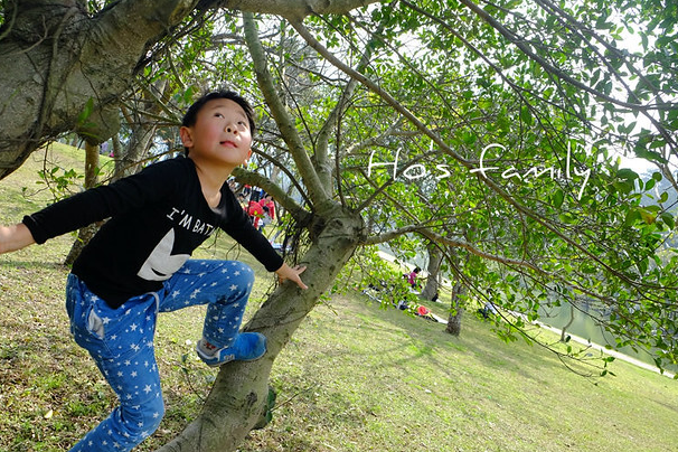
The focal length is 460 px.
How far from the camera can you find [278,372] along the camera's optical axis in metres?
5.47

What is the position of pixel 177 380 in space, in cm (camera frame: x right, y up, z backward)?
(-154, -148, -432)

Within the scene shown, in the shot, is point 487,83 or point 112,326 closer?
point 112,326

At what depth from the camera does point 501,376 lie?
963cm

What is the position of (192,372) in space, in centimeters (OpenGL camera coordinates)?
(-156, -156, -486)

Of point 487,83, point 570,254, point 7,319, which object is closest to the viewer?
point 487,83

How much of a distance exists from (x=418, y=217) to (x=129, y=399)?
391cm

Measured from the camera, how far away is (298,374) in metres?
5.68

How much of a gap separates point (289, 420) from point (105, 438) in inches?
114

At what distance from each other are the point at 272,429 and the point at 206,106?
3161 millimetres

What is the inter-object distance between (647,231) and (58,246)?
8.47 metres

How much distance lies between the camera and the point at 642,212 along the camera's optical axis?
5.78 feet

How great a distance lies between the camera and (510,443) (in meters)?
5.67

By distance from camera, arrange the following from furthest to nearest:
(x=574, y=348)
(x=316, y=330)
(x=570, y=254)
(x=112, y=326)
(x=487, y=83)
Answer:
1. (x=574, y=348)
2. (x=316, y=330)
3. (x=570, y=254)
4. (x=487, y=83)
5. (x=112, y=326)

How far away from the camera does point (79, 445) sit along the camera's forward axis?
178 cm

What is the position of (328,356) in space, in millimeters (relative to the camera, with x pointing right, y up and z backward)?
(-163, -1981, -6927)

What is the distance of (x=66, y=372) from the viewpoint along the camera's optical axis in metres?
3.71

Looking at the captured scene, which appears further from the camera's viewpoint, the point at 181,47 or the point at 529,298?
the point at 529,298

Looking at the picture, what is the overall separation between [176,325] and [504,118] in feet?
15.9

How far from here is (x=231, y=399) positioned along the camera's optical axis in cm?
204

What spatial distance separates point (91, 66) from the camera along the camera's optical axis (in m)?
1.65

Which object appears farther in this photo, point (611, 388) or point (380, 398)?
point (611, 388)

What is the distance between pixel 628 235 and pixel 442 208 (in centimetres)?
169
